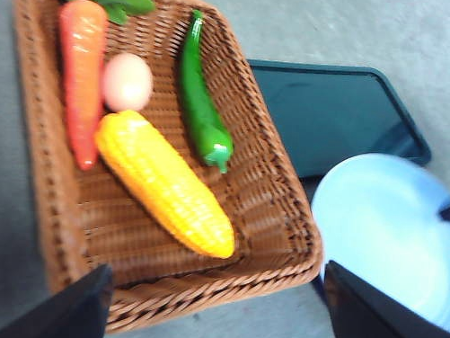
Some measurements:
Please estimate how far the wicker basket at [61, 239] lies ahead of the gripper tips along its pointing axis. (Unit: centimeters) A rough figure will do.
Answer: 10 cm or so.
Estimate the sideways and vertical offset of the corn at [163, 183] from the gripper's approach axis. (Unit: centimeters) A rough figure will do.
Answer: Aligning the claw with the corn at [163, 183] in gripper coordinates takes 4 cm left and 4 cm down.
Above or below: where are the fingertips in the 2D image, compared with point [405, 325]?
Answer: In the 2D image, the fingertips are above point [405, 325].
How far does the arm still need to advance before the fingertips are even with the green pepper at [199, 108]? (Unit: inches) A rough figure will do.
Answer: 10 in or so.
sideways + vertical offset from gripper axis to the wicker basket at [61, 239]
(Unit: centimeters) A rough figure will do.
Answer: The gripper should go 9 cm left and 5 cm down.
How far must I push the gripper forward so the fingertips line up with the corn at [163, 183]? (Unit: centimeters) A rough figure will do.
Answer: 17 cm forward.
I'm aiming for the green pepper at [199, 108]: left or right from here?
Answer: That's left.
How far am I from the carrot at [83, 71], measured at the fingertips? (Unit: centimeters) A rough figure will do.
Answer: roughly 26 cm
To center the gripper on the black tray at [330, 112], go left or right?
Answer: Looks like right.
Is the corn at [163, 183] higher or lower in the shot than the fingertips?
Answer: In the shot, the corn at [163, 183] appears higher than the fingertips.
